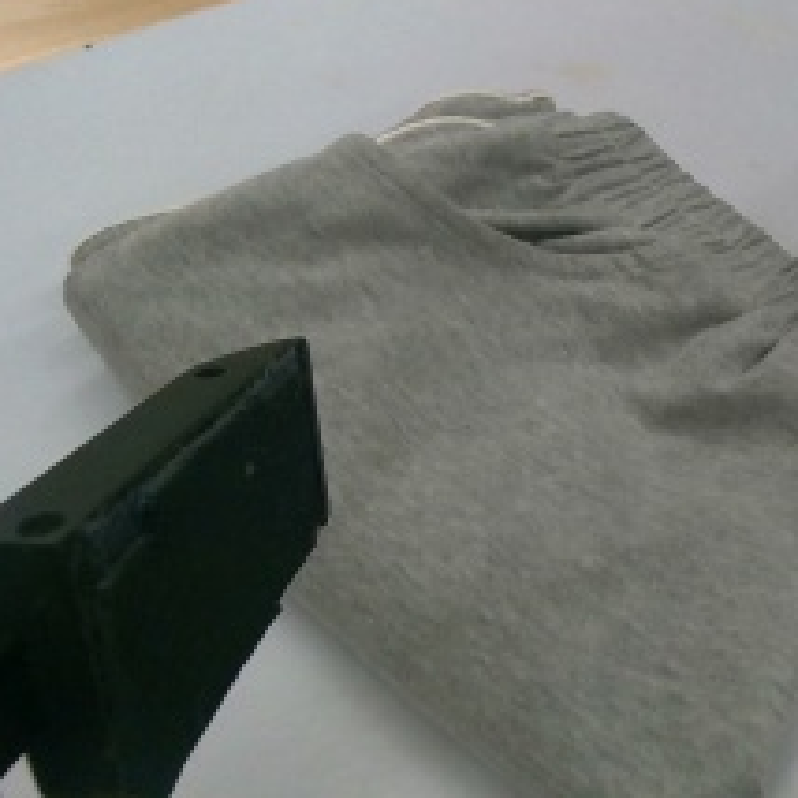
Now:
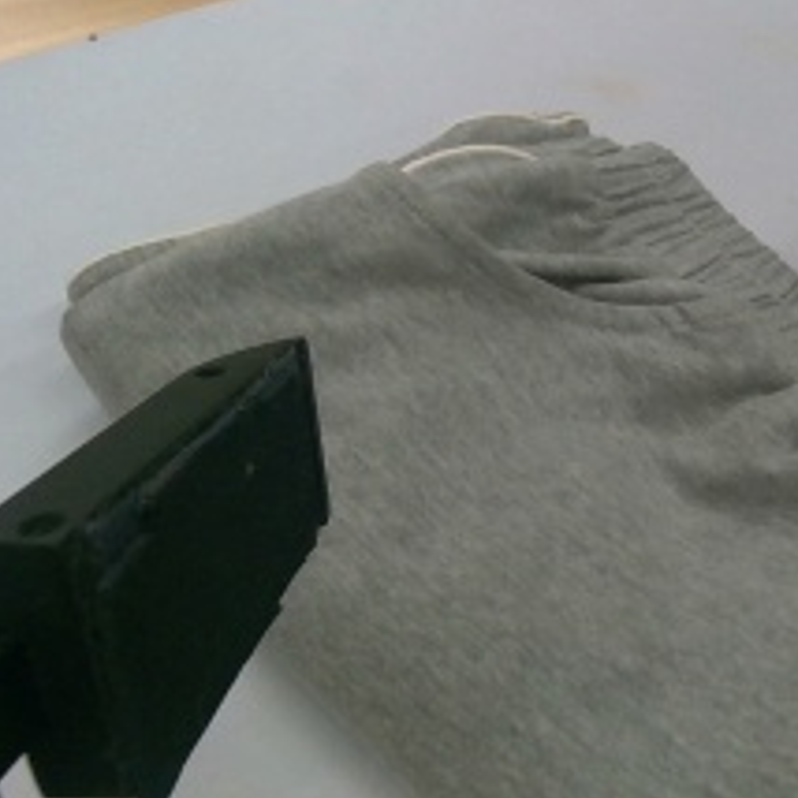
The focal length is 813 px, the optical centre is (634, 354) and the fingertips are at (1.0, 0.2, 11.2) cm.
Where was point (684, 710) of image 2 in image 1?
[642, 601]
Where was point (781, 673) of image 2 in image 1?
[731, 565]
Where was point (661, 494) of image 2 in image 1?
[624, 422]
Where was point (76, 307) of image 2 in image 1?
[76, 271]
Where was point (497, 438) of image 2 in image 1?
[468, 376]
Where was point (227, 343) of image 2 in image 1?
[215, 301]
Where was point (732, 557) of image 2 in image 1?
[689, 472]
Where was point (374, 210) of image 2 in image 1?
[347, 176]
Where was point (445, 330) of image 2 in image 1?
[417, 282]
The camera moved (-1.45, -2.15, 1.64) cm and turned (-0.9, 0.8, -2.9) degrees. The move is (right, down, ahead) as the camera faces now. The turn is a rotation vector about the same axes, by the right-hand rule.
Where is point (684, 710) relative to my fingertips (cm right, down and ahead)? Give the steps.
Match in image 1: (642, 601)
Lens distortion: small
Corrected for the turn = (642, 601) rotated by (0.9, -0.8, 2.9) degrees = (619, 587)
Disparity in y = 587 - 710 = -123 px
Pixels from centre = 587 - 354 = 233 px
Depth = (focal length × move down - pixels from centre × move ahead) / disparity = (813 × (-2.15) - 233 × 1.64) / (-123) = (-1747.95 - 382.12) / (-123) = -2130.07 / (-123) = 17.3 cm
Right of the camera = (x - centre x) × depth / focal length = (684 - 634) × 17.3 / 813 = 1.1 cm
Down from the camera = (y - centre y) × depth / focal length = (710 - 354) × 17.3 / 813 = 7.6 cm
From the fingertips = (right, down, depth) - fingertips = (1.1, 7.6, 17.3) - (1.0, 0.2, 11.2) = (0.1, 7.4, 6.1) cm
Would the fingertips close on that exact spot? no
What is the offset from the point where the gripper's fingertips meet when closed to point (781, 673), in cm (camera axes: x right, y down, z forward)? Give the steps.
Match in image 1: (731, 565)
Lens distortion: small
Corrected for the turn = (731, 565) rotated by (0.9, -0.8, 2.9) degrees = (709, 555)
Disparity in y = 555 - 673 = -118 px
Pixels from centre = 555 - 354 = 201 px
Depth = (focal length × move down - pixels from centre × move ahead) / disparity = (813 × (-2.15) - 201 × 1.64) / (-118) = (-1747.95 - 329.64) / (-118) = -2077.59 / (-118) = 17.6 cm
Right of the camera = (x - centre x) × depth / focal length = (781 - 634) × 17.6 / 813 = 3.2 cm
Down from the camera = (y - centre y) × depth / focal length = (673 - 354) × 17.6 / 813 = 6.9 cm
From the fingertips = (right, down, depth) - fingertips = (3.2, 6.9, 17.6) - (1.0, 0.2, 11.2) = (2.2, 6.7, 6.4) cm
Would the fingertips close on that exact spot? no
